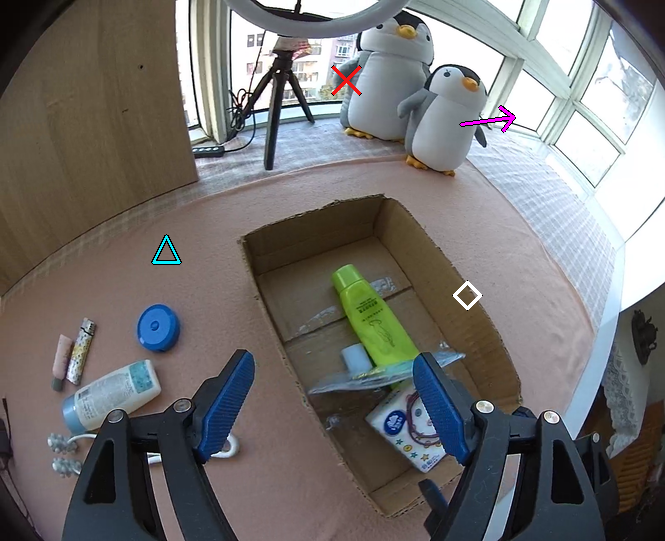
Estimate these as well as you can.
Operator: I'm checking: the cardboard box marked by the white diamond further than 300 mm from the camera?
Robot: No.
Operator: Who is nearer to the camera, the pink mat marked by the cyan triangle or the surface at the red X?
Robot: The pink mat marked by the cyan triangle is closer to the camera.
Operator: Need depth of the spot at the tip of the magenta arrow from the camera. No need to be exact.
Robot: 785 mm or so.
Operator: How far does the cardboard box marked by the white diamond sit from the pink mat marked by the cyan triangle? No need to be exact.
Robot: Around 345 mm, point to point.
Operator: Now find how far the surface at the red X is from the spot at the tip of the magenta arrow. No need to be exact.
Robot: 991 mm
